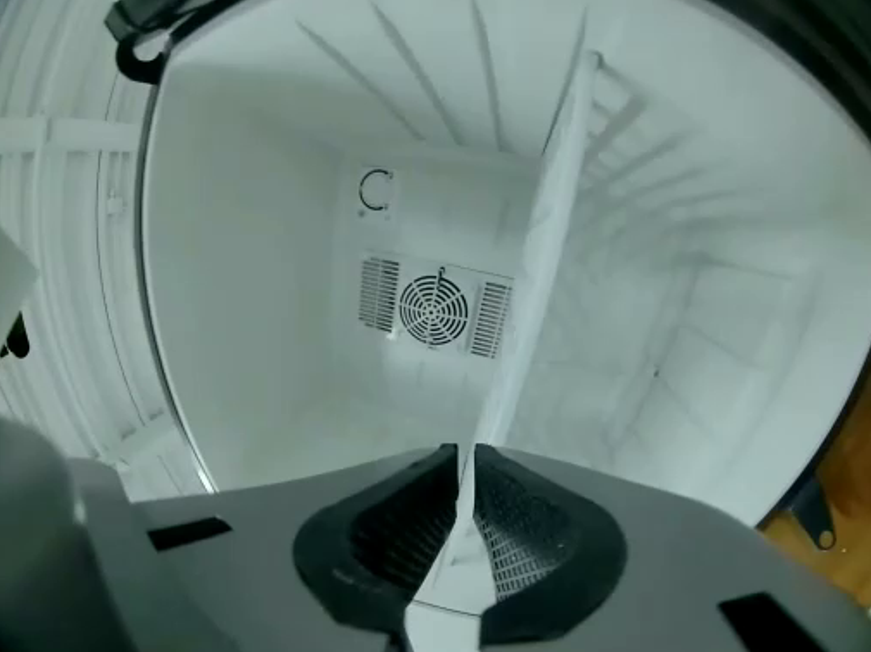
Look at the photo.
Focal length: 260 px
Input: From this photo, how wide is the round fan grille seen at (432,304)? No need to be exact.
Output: roughly 0.08 m
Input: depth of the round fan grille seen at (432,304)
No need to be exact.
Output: roughly 0.29 m
